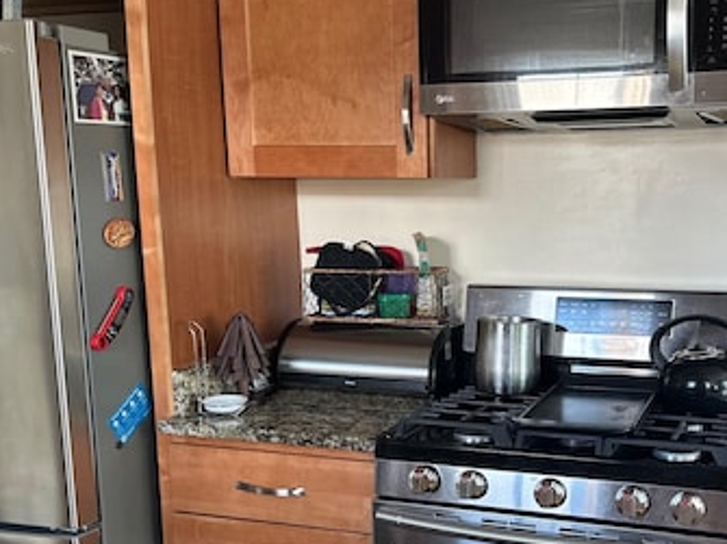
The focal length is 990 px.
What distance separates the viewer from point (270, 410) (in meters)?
2.22

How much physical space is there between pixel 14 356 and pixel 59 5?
3.81ft

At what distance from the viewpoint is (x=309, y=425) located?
6.80ft

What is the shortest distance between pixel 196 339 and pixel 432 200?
2.27 ft

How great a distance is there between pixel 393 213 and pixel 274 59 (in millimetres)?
503

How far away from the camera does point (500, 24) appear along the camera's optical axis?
2055mm

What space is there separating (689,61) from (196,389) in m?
1.25

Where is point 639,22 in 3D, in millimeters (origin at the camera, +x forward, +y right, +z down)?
(1928, 538, -486)

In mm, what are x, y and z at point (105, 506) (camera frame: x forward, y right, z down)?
(2110, -538, 493)

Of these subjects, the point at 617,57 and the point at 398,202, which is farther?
the point at 398,202

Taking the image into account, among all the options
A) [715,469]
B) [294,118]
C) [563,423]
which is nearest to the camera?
[715,469]

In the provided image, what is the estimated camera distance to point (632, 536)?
5.45 ft

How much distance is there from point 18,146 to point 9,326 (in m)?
0.35

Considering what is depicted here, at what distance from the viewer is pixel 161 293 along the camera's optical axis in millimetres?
2173

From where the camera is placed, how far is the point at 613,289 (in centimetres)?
232

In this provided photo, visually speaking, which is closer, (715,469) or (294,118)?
(715,469)

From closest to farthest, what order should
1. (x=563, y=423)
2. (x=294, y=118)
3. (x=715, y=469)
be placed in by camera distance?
1. (x=715, y=469)
2. (x=563, y=423)
3. (x=294, y=118)

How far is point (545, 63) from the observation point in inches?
79.1

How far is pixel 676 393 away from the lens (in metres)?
1.94

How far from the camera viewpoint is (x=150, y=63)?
2141mm

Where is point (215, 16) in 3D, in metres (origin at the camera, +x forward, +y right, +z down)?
(2.35, -0.33, -0.57)

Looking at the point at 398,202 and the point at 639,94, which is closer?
the point at 639,94

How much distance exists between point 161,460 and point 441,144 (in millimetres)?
930
